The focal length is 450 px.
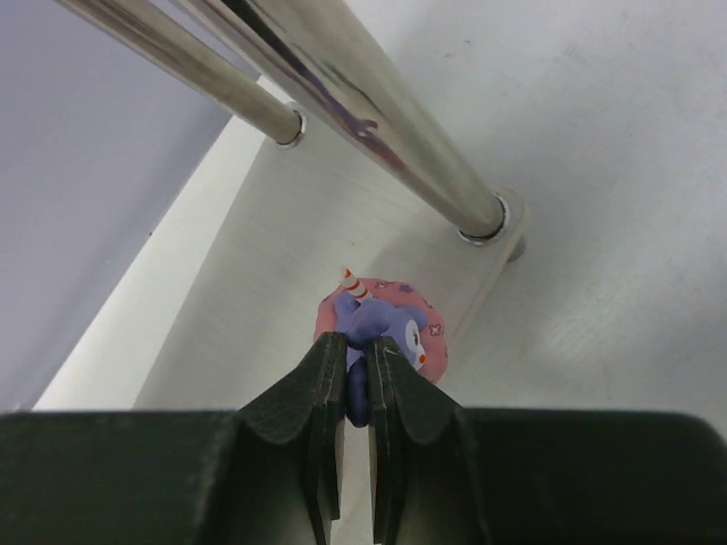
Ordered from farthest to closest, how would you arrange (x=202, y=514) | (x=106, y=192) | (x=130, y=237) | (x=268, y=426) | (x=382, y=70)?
(x=130, y=237)
(x=106, y=192)
(x=382, y=70)
(x=268, y=426)
(x=202, y=514)

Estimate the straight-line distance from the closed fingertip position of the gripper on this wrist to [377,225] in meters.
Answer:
0.13

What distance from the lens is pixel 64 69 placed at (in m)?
0.35

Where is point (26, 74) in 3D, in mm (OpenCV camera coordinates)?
(-259, -152, 342)

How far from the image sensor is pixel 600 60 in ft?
0.95

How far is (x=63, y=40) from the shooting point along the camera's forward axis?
340 mm

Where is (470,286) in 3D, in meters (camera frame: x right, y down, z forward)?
(0.058, 0.008, 0.239)

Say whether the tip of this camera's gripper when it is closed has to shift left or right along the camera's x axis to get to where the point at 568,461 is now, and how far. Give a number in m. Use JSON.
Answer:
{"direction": "right", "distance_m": 0.017}

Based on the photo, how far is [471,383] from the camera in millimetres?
292

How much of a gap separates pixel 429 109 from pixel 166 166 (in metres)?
0.29

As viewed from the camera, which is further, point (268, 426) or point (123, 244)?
point (123, 244)

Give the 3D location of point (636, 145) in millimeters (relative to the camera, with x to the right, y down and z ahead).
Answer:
(168, -77, 270)

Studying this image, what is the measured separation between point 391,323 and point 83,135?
1.231 feet

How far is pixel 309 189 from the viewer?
30.6 cm

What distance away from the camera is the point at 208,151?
18.82 inches

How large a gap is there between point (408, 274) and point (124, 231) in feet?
1.22

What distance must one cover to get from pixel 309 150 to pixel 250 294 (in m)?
0.11

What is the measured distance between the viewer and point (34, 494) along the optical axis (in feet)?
0.10

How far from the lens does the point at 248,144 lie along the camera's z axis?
0.44 m

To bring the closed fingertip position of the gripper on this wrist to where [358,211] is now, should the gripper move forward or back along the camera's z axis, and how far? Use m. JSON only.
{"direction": "forward", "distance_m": 0.133}

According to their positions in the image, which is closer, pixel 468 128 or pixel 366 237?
pixel 366 237

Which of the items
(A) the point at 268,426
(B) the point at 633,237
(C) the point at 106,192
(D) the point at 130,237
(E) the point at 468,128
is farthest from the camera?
(D) the point at 130,237

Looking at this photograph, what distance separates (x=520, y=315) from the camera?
28.5cm

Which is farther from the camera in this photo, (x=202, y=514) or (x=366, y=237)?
(x=366, y=237)

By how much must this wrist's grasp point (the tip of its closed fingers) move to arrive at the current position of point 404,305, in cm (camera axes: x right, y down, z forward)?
(2.1, -0.4, 3.4)

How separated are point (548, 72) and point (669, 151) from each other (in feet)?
0.32

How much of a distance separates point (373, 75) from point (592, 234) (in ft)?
0.69
